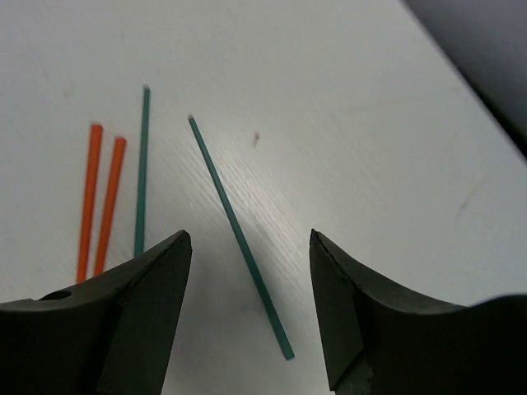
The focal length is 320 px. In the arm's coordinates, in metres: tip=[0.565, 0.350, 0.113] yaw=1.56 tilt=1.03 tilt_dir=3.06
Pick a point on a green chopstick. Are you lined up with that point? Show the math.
Green chopstick: at (278, 331)
Going straight down, the gripper lands at: (241, 240)
Error right in the image ≈ 0.028 m
Error up in the image ≈ -0.063 m
Image right, in the arm's axes = (cos(yaw), sin(yaw)) = (cos(1.56), sin(1.56)) = (0.011, 1.000)
Image up, in the arm's axes = (-sin(yaw), cos(yaw)) = (-1.000, 0.011)
Move = error right · image right + error up · image up = 0.028 · (0.011, 1.000) + (-0.063) · (-1.000, 0.011) = (0.063, 0.027) m
Target = tip + move = (0.565, 0.350) + (0.063, 0.027) = (0.628, 0.377) m
Length of the move = √(0.063² + 0.027²) = 0.069 m
Lined up (within 0.02 m)? 0.069 ≥ 0.02, so no
